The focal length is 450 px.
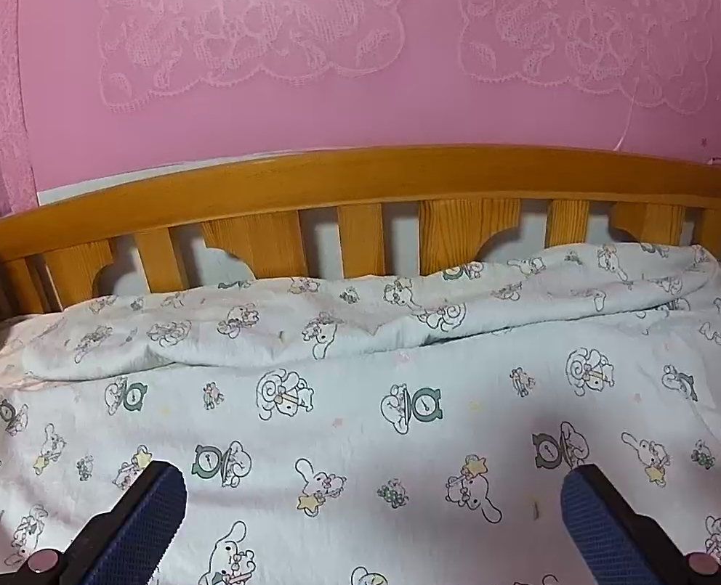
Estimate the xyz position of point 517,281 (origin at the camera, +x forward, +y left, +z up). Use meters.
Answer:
(0.511, -0.186, 0.015)

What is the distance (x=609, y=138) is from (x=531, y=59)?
0.529ft

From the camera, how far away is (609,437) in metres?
0.327

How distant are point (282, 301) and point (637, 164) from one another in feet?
1.676

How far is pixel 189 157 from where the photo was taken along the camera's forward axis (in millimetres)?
556

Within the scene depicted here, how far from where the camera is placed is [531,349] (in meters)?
0.422

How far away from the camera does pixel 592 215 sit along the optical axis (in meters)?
0.581

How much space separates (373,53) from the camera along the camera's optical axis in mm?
506

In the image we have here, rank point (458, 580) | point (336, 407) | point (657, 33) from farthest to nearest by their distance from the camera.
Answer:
point (657, 33), point (336, 407), point (458, 580)

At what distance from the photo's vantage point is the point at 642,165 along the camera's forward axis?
52.1 centimetres

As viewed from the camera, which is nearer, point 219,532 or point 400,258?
point 219,532

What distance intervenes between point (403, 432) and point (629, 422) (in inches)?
8.09

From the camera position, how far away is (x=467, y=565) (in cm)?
25.0

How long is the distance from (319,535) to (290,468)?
6.9cm

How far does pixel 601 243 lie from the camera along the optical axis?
0.598 metres

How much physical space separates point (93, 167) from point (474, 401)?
0.589 meters

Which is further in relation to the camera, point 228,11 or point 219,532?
point 228,11

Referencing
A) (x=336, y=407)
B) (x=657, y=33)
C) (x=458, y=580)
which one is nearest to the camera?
(x=458, y=580)

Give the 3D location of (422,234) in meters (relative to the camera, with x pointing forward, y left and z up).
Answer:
(0.571, -0.079, 0.076)

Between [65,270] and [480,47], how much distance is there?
0.662 m

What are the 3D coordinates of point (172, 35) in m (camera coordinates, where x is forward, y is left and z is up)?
(0.479, 0.243, 0.340)

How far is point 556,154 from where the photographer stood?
52.0 centimetres

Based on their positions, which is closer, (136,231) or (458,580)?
(458,580)
